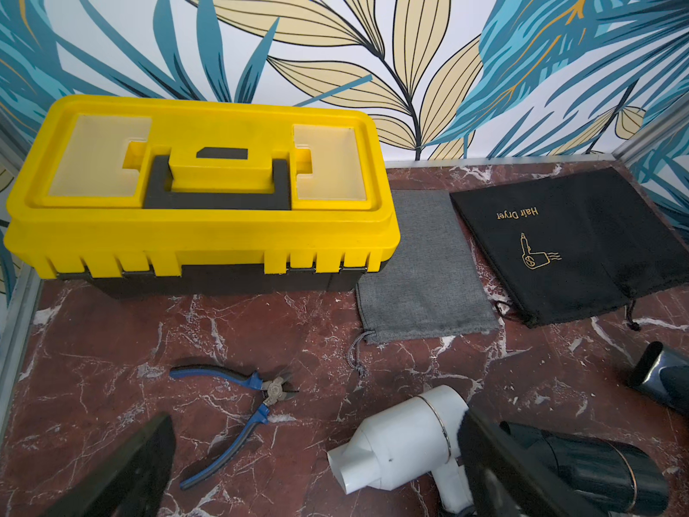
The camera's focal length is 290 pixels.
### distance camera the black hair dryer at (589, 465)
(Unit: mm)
About 347 millimeters.

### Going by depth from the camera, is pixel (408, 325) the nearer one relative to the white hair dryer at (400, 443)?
No.

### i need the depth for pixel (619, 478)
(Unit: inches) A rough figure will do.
About 14 inches.

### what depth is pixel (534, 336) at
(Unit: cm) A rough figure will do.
About 47 centimeters.

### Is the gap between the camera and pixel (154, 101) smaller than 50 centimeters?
Yes.

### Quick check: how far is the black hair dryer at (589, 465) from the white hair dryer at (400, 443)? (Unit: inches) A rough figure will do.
About 9 inches.

